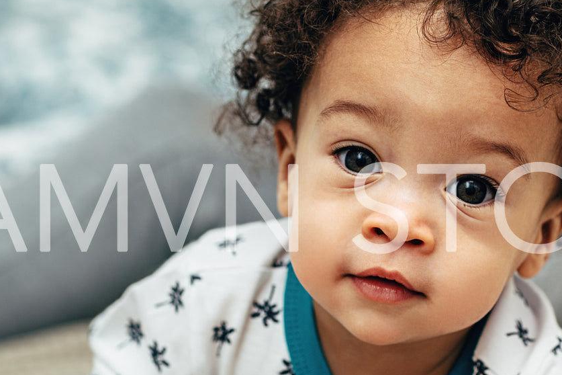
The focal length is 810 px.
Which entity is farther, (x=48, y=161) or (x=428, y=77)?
(x=48, y=161)

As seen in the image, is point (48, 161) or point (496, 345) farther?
point (48, 161)

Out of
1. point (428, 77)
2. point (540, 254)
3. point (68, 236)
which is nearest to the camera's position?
point (428, 77)

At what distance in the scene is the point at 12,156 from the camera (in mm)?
1052

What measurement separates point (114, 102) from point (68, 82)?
10 centimetres

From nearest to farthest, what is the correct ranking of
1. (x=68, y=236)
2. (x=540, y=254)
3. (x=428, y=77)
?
(x=428, y=77) < (x=540, y=254) < (x=68, y=236)

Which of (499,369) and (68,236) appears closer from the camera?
(499,369)

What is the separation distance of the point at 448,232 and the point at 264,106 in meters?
0.15

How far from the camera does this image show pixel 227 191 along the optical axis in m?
0.73

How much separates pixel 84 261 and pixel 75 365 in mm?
109

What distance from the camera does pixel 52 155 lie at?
858 mm

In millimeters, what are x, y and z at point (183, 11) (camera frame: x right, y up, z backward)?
(-173, 314, -1497)

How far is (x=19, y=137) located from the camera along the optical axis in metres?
1.11

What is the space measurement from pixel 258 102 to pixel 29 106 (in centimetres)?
100

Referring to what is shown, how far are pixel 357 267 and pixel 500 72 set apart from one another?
0.11 m

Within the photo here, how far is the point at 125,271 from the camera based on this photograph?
0.78 m

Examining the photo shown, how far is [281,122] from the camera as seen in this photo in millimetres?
465

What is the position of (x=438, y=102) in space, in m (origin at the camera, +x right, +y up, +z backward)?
(0.07, 0.04, -0.37)

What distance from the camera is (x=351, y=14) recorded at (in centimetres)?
41

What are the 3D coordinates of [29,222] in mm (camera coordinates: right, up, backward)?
(-237, -33, -793)

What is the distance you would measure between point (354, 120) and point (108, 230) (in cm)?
44

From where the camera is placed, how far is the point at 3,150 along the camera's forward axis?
3.50ft

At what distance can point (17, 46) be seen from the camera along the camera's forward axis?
55.9 inches
